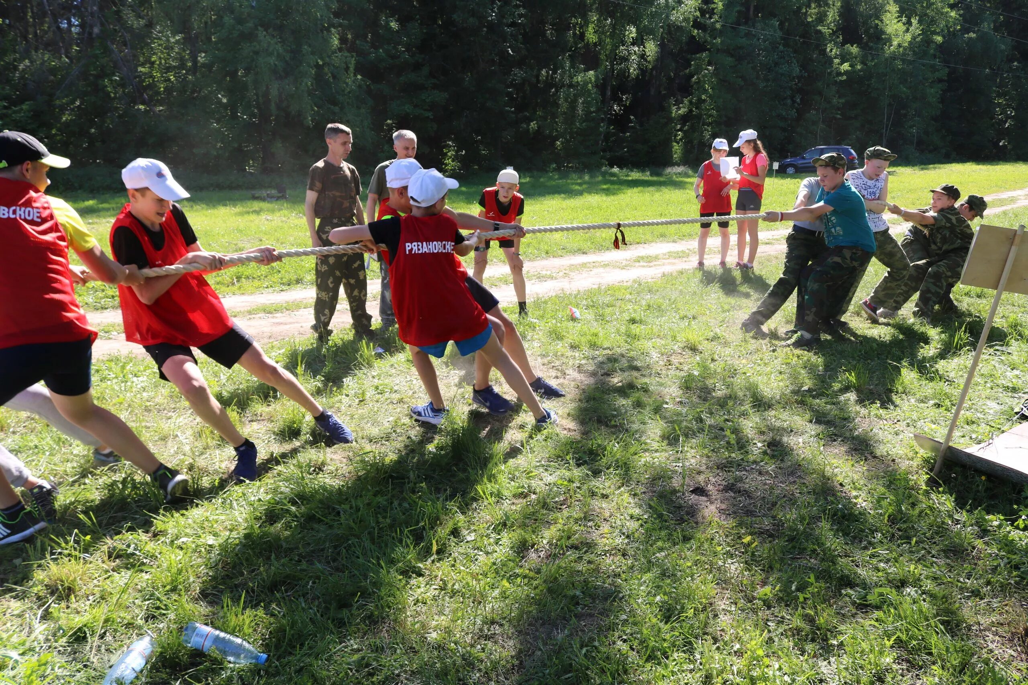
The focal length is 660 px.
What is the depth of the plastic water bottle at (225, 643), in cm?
288.3
